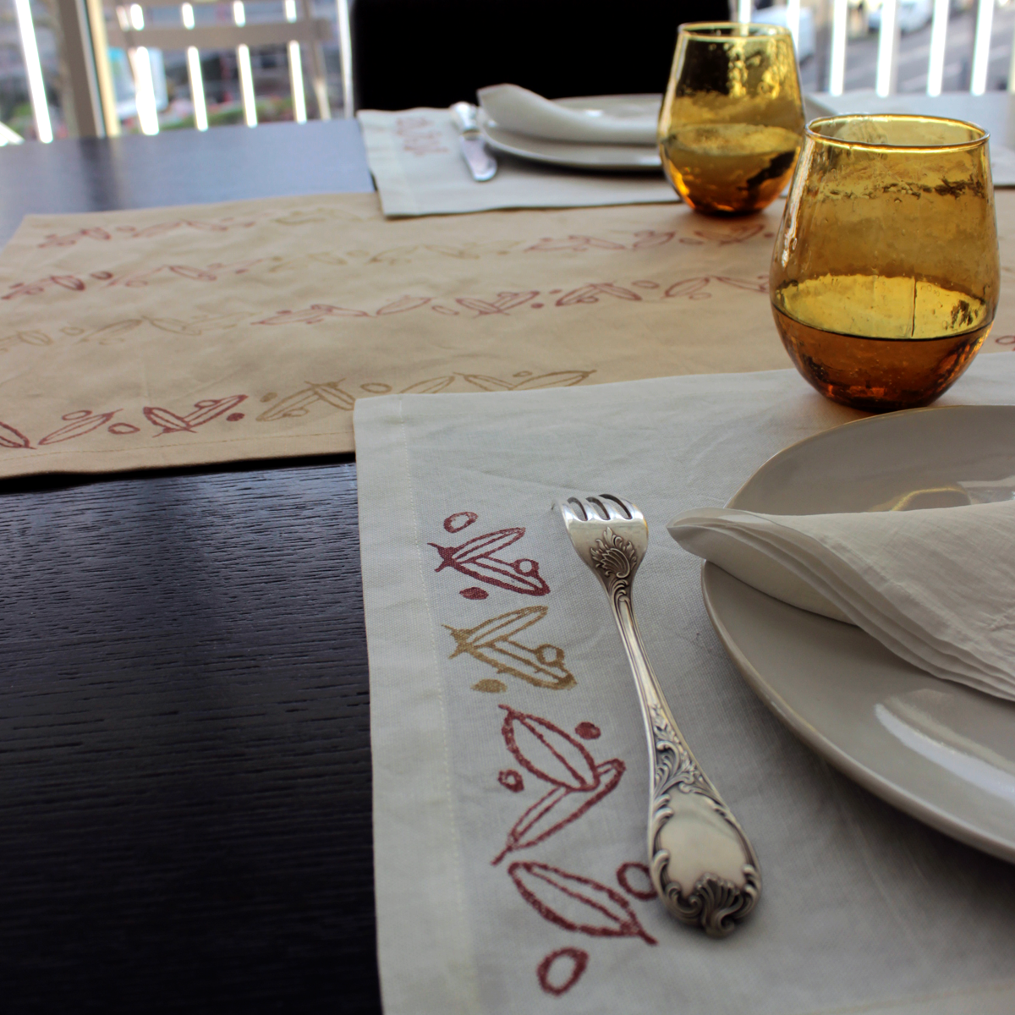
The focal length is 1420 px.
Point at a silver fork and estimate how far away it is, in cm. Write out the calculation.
Location: (679, 782)
Edges: (594, 496), (725, 935)
Size in the image = sqrt((725 - 594)^2 + (935 - 496)^2) = 458 px
True size ≈ 16.2 cm
Distance from the camera = focal length * true size / size in the image = 1420 * 16.2 / 458 = 50.2 cm
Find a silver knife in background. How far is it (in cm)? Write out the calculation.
Location: (473, 142)
Edges: (458, 102), (485, 182)
Size in the image = sqrt((485 - 458)^2 + (182 - 102)^2) = 84 px
True size ≈ 5.9 cm
Distance from the camera = focal length * true size / size in the image = 1420 * 5.9 / 84 = 99.7 cm
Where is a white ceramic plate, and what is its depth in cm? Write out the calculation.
Location: (597, 150)
Edges: (491, 144), (828, 113)
Size in the image = sqrt((828 - 491)^2 + (144 - 113)^2) = 338 px
True size ≈ 23.3 cm
Distance from the camera = focal length * true size / size in the image = 1420 * 23.3 / 338 = 97.9 cm
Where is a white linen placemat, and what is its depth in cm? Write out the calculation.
Location: (447, 181)
Edges: (369, 153), (676, 199)
Size in the image = sqrt((676 - 369)^2 + (199 - 153)^2) = 310 px
True size ≈ 20.9 cm
Distance from the camera = focal length * true size / size in the image = 1420 * 20.9 / 310 = 95.7 cm
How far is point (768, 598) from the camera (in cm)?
54.3
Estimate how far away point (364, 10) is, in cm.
120.4
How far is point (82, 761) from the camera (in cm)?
53.2
